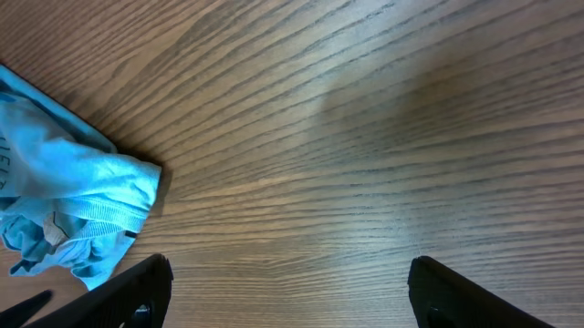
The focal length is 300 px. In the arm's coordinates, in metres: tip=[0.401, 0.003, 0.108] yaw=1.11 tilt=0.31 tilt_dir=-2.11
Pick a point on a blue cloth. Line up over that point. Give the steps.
Blue cloth: at (78, 188)
Spot straight below the gripper: (343, 149)
Error right in the picture ≈ -0.212 m
Error up in the picture ≈ -0.046 m
Picture right, in the arm's axes = (cos(yaw), sin(yaw)) = (cos(1.11), sin(1.11)) = (0.445, 0.896)
Picture up, in the arm's axes = (-sin(yaw), cos(yaw)) = (-0.896, 0.445)
Move = error right · picture right + error up · picture up = -0.212 · (0.445, 0.896) + (-0.046) · (-0.896, 0.445) = (-0.053, -0.210) m
Target = tip + move = (0.401, 0.003) + (-0.053, -0.210) = (0.348, -0.207) m
Length of the move = √((-0.053)² + (-0.210)²) = 0.217 m
Already lined up (within 0.02 m)? 0.217 ≥ 0.02, so no
